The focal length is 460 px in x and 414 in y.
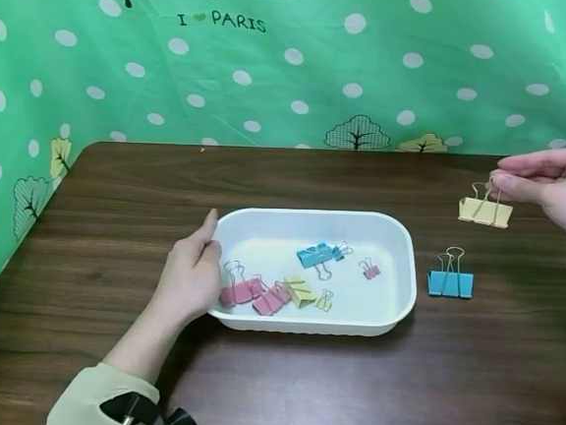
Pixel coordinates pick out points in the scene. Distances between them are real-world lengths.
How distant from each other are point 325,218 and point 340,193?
0.091 meters

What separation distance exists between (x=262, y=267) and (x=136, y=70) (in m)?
0.360

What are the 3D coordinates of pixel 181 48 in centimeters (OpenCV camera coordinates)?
(-13.5, -24.5, 61.3)

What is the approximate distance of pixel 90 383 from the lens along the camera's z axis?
1.388ft

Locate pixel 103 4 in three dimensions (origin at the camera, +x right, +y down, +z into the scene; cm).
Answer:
(-22.3, -29.0, 57.5)

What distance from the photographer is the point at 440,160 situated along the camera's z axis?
734 mm

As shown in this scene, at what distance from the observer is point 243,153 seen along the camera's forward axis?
0.761 metres

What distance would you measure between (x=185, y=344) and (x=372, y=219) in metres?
0.282

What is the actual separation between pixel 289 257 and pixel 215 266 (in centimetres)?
12.8

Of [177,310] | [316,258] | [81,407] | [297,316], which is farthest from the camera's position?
[316,258]

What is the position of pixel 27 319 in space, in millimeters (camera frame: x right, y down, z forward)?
(-307, 142, 589)

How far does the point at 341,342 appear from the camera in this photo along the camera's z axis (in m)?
0.536

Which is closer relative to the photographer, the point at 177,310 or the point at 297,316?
the point at 177,310

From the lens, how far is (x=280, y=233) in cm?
61.0

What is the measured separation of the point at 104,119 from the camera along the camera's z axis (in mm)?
761

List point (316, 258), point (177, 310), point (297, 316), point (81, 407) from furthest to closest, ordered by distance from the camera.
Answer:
point (316, 258) > point (297, 316) > point (177, 310) > point (81, 407)

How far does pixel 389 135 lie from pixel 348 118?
0.074 m

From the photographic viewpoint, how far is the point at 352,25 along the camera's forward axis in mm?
542

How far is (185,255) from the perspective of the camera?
0.508m

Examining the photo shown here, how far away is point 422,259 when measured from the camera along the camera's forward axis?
587 millimetres

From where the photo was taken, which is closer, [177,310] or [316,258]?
[177,310]

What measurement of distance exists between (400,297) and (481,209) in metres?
0.155
